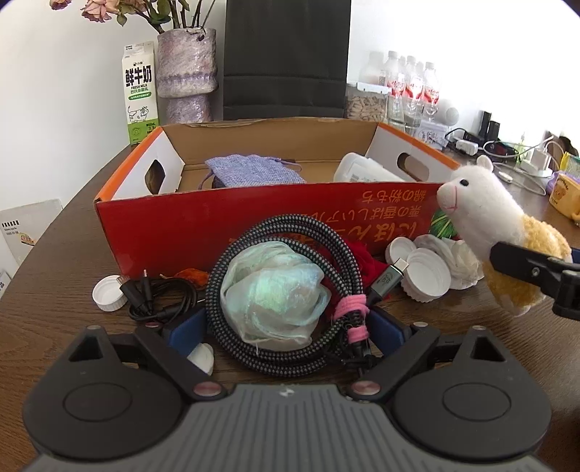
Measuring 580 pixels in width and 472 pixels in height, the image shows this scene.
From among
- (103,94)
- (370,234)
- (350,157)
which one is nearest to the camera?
(370,234)

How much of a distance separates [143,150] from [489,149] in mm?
920

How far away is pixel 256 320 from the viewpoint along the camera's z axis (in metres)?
0.118

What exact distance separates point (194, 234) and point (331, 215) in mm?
94

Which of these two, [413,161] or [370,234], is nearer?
[370,234]

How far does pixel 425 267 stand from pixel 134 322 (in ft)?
0.699

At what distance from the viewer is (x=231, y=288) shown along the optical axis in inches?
4.92

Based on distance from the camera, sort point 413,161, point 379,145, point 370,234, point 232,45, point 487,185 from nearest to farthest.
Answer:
1. point 487,185
2. point 370,234
3. point 413,161
4. point 379,145
5. point 232,45

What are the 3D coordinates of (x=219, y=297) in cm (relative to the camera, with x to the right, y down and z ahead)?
(-3.4, 2.7, 13.1)

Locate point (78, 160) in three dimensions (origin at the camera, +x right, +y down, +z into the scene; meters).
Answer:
(-0.599, -0.236, 0.577)

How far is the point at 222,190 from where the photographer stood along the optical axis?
155 millimetres

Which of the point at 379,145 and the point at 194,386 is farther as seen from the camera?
the point at 379,145

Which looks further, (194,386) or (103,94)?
(103,94)

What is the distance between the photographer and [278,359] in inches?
4.94

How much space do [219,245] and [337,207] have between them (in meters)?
0.085

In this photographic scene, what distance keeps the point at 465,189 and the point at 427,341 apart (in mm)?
123

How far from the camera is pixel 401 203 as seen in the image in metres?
0.192

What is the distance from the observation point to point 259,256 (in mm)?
134

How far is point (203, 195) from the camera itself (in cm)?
15.4

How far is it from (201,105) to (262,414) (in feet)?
1.908

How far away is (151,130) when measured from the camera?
1.666 feet

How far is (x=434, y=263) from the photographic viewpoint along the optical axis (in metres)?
0.188

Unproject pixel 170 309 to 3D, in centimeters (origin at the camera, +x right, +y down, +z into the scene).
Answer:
(-7.5, 4.3, 15.9)
